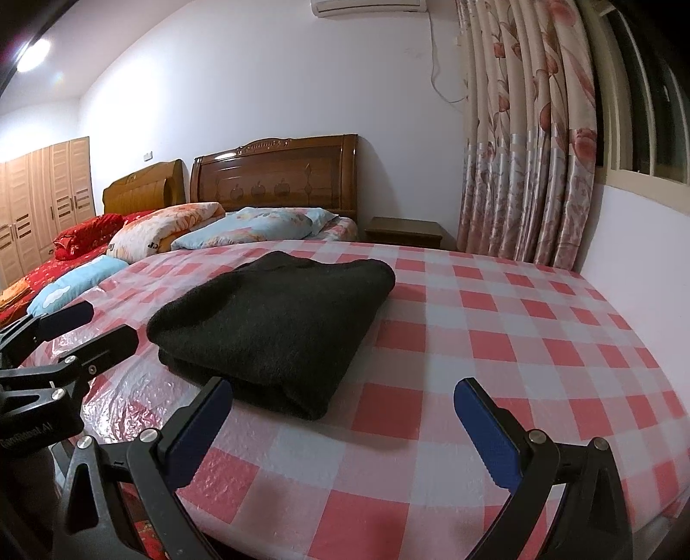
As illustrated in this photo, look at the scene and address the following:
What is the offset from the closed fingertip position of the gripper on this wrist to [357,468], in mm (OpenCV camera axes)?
(10, 88, 39)

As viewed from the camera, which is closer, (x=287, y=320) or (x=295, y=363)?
(x=295, y=363)

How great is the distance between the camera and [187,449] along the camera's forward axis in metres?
0.066

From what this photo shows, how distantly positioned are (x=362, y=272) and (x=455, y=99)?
1.785 metres

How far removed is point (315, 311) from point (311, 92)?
80.58 inches

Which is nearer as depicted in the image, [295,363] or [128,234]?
[295,363]

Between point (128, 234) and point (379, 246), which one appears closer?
point (379, 246)

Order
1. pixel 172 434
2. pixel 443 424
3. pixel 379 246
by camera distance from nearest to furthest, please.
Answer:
pixel 172 434, pixel 443 424, pixel 379 246

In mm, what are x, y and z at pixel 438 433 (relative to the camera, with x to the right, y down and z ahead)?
(79, 110, 190)

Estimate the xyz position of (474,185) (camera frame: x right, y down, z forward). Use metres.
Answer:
(0.727, -0.635, 1.237)

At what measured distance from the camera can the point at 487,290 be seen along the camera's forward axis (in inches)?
15.80

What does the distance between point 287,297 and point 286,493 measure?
17.5 centimetres

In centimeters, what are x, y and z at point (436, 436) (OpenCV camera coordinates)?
(7.7, 11.2, 18.8)

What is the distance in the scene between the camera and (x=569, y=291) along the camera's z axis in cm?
40.2

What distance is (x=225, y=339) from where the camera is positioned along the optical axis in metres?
0.203

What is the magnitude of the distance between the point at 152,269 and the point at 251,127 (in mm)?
1821

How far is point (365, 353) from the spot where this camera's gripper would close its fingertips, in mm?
157

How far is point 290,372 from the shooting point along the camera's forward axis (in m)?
0.178

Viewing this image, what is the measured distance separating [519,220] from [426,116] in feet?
3.917

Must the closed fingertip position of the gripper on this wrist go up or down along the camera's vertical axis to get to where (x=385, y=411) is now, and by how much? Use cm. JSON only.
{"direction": "down", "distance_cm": 6.0}

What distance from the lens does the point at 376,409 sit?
8.54 inches

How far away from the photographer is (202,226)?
4.368ft

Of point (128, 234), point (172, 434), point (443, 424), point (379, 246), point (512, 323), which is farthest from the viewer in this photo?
point (128, 234)

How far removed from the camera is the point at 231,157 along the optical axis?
72.66 inches

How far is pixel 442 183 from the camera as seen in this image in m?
1.618

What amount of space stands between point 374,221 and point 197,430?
5.912 ft

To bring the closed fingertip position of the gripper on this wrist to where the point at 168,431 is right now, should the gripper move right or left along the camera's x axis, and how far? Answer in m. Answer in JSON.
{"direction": "left", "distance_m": 0.058}
